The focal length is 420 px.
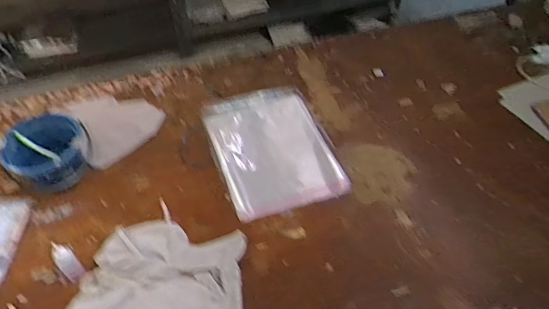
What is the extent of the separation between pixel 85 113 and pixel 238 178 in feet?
1.81

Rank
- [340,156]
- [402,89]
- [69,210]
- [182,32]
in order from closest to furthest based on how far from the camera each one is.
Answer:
[69,210] → [340,156] → [402,89] → [182,32]

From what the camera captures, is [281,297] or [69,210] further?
[69,210]

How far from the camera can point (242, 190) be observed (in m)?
1.08

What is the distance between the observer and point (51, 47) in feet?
7.64

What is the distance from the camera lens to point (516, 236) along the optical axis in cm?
100.8

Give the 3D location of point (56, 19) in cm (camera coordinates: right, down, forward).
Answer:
(-117.0, -72.2, 224.8)

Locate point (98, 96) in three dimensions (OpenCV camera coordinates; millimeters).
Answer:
(-561, -186, 1337)

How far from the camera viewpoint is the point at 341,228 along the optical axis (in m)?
1.02

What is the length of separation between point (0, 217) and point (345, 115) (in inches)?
38.24

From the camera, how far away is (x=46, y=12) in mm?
2218

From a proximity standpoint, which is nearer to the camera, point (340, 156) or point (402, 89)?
point (340, 156)

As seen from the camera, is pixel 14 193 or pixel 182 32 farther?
pixel 182 32

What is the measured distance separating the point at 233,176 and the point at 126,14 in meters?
1.60

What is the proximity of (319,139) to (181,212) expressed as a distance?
1.446ft

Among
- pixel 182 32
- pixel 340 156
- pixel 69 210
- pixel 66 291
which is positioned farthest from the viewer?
pixel 182 32

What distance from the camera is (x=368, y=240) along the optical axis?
1010 mm

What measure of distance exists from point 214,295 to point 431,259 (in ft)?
1.64

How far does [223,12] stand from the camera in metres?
2.67

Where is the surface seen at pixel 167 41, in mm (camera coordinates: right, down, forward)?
(-601, -638, 2361)

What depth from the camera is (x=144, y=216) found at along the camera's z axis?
3.458 feet

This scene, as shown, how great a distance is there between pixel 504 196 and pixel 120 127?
3.603ft

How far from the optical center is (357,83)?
1452 millimetres
